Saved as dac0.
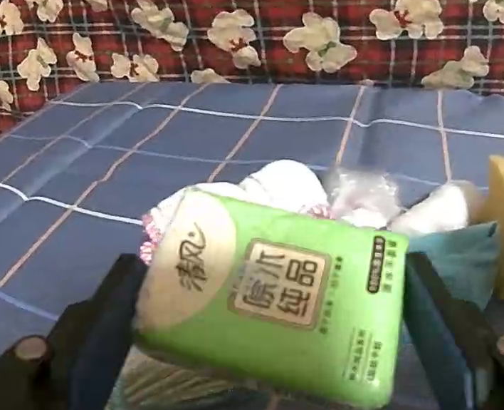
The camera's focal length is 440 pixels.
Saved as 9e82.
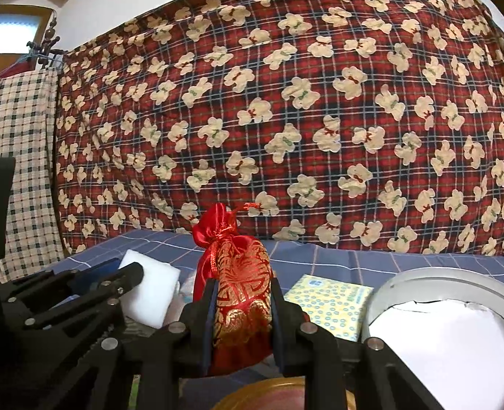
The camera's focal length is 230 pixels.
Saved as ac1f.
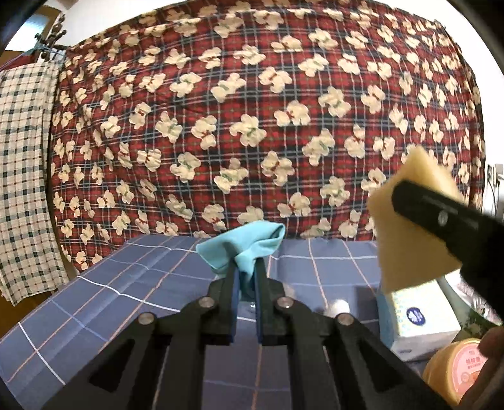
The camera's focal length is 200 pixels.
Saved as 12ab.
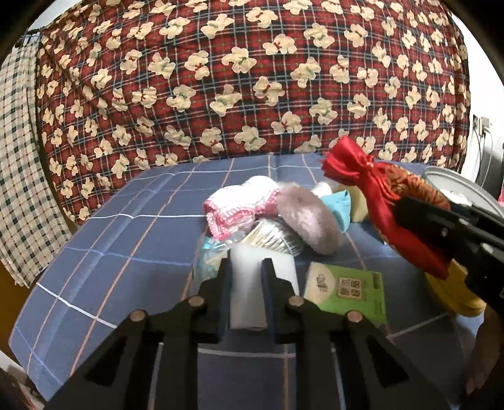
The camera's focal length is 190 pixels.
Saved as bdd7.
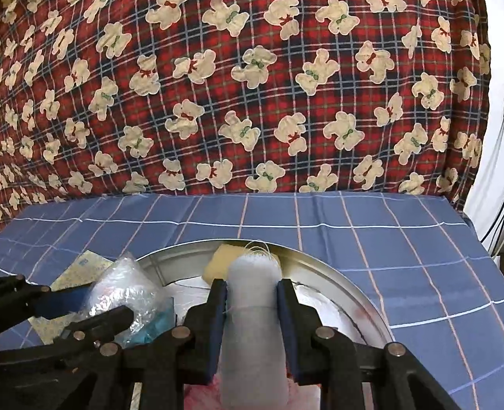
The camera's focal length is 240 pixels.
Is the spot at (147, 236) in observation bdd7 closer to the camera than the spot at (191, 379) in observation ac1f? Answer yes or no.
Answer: No.
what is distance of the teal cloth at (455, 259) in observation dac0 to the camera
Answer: 19 centimeters.
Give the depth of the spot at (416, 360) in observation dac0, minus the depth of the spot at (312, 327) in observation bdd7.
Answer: 10 centimeters.
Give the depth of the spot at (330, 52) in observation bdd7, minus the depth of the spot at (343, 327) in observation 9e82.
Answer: 17 centimeters.
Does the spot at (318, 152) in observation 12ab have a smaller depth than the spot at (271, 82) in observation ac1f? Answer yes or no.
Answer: No.
